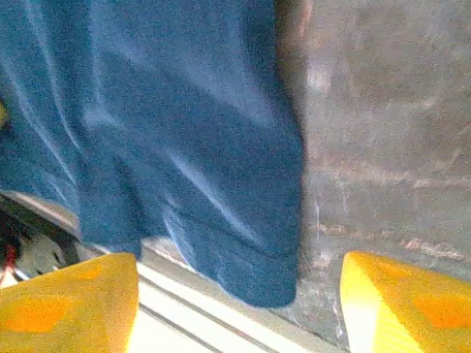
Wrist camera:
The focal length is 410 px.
Relative to the gripper, the fabric at (103,0) is on the left.
In the gripper frame, the vertical correction needed to align with the fabric at (103,0) is 49 mm up.
The forward offset of the fabric at (103,0) from the gripper's fingertips along the gripper's pointing direction is 68 mm.
